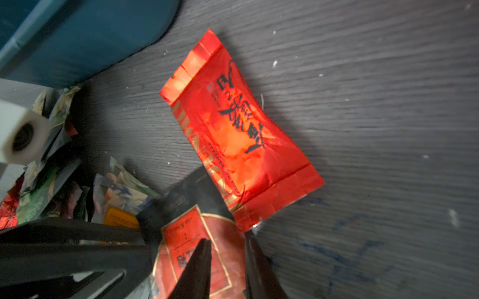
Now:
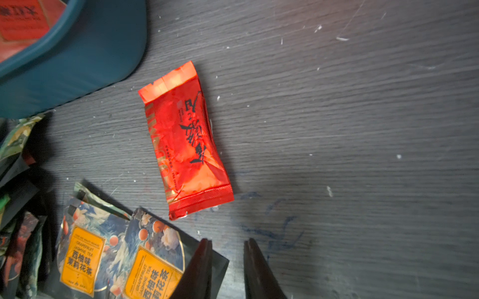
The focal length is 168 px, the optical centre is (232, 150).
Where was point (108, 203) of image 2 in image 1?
[143, 183]
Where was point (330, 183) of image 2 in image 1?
[457, 206]
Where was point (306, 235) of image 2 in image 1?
[397, 271]
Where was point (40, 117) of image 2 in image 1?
[78, 87]
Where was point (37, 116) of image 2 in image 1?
[76, 86]
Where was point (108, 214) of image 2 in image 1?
[145, 196]
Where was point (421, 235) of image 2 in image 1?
out of view
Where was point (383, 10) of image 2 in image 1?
out of view
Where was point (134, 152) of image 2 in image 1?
[168, 130]
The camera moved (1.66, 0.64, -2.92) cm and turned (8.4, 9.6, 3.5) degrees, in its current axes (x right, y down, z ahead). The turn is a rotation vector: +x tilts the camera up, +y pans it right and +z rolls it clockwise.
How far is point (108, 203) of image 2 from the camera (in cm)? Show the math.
In image 1: (143, 183)
Lens distortion: small
Corrected for the turn = (143, 183) rotated by (-8.4, -9.6, -3.5) degrees = (101, 222)
Parallax in y = 222 - 203 = 19 px
Pixels from centre = 222 - 150 = 72 px
Depth = (focal length · move down - pixels from centre · move ahead) / parallax = (168 · 0.64 - 72 · (-2.92)) / 19 = (107.52 - (-210.24)) / 19 = 317.76 / 19 = 16.7 cm
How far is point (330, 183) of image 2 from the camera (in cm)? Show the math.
In image 1: (457, 206)
Lens distortion: small
Corrected for the turn = (457, 206) rotated by (-8.4, -9.6, -3.5) degrees = (403, 210)
Parallax in x = 403 - 330 = 73 px
Pixels from centre = 403 - 232 = 171 px
Depth = (focal length · move right - pixels from centre · move ahead) / parallax = (168 · 1.66 - 171 · (-2.92)) / 73 = (278.88 - (-499.32)) / 73 = 778.2 / 73 = 10.7 cm
